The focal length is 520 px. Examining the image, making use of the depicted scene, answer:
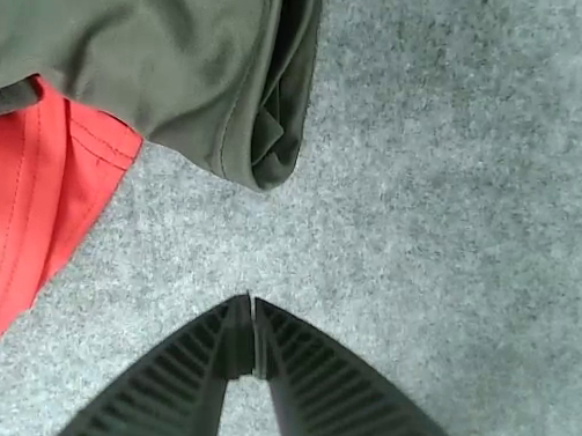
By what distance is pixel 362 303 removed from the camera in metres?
0.24

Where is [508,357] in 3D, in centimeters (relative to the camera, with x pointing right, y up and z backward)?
(10.2, -6.6, -24.8)

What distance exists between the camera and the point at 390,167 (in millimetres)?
227

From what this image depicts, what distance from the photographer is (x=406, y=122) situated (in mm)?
222

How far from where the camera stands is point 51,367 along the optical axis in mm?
247

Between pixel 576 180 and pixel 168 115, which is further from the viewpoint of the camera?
pixel 576 180

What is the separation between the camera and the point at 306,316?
0.794 feet

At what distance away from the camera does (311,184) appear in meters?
0.23

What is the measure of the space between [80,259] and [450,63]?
0.18 meters

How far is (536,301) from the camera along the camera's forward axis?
0.24 meters

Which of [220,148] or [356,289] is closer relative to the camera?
[220,148]

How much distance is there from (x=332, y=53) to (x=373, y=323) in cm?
12.2

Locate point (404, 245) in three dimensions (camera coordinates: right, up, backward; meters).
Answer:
(0.051, -0.012, -0.235)

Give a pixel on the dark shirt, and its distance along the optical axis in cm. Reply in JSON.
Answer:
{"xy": [146, 46], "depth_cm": 19.5}

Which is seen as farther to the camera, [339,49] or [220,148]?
[339,49]

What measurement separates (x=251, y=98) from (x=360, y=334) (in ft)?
0.41

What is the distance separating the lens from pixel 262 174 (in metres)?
0.20

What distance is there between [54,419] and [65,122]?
5.74 inches
